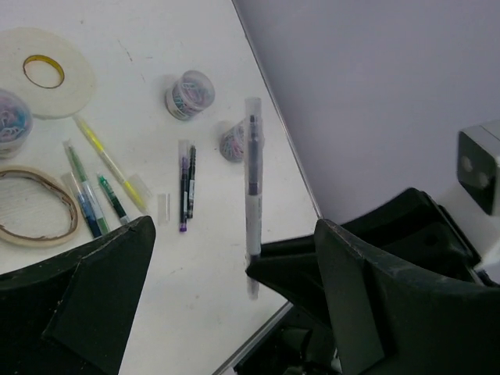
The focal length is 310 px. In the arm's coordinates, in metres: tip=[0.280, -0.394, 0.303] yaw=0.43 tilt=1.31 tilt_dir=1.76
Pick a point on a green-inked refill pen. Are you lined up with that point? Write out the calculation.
Green-inked refill pen: at (76, 166)
Where the gripper would land if it went straight down: (75, 264)
Error right in the picture ≈ -0.020 m
Error up in the picture ≈ 0.115 m
Picture right, in the arm's axes = (cos(yaw), sin(yaw)) = (cos(0.43), sin(0.43)) = (0.909, 0.417)
Picture up, in the arm's axes = (-sin(yaw), cos(yaw)) = (-0.417, 0.909)
Move = error right × picture right + error up × picture up = -0.020 × (0.909, 0.417) + 0.115 × (-0.417, 0.909) = (-0.066, 0.096) m
New position = tip + move = (0.280, -0.394) + (-0.066, 0.096) = (0.214, -0.298) m
Length of the move = √((-0.066)² + 0.096²) = 0.116 m
Lined up (within 0.02 m)? 0.116 ≥ 0.02, so no
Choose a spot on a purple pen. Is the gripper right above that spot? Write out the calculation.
Purple pen: at (183, 144)
Where the gripper would land if it went straight down: (75, 264)
Error right in the picture ≈ 0.118 m
Error up in the picture ≈ 0.190 m
Picture right, in the arm's axes = (cos(yaw), sin(yaw)) = (cos(0.43), sin(0.43)) = (0.909, 0.417)
Picture up, in the arm's axes = (-sin(yaw), cos(yaw)) = (-0.417, 0.909)
Move = error right × picture right + error up × picture up = 0.118 × (0.909, 0.417) + 0.190 × (-0.417, 0.909) = (0.028, 0.222) m
New position = tip + move = (0.280, -0.394) + (0.028, 0.222) = (0.308, -0.172) m
Length of the move = √(0.028² + 0.222²) = 0.224 m
Lined up (within 0.02 m)? 0.224 ≥ 0.02, so no
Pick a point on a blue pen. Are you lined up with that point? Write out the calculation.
Blue pen: at (68, 179)
Where the gripper would land if it went straight down: (75, 264)
Error right in the picture ≈ -0.026 m
Error up in the picture ≈ 0.098 m
Picture right, in the arm's axes = (cos(yaw), sin(yaw)) = (cos(0.43), sin(0.43)) = (0.909, 0.417)
Picture up, in the arm's axes = (-sin(yaw), cos(yaw)) = (-0.417, 0.909)
Move = error right × picture right + error up × picture up = -0.026 × (0.909, 0.417) + 0.098 × (-0.417, 0.909) = (-0.065, 0.078) m
New position = tip + move = (0.280, -0.394) + (-0.065, 0.078) = (0.215, -0.316) m
Length of the move = √((-0.065)² + 0.078²) = 0.102 m
Lined up (within 0.02 m)? 0.102 ≥ 0.02, so no
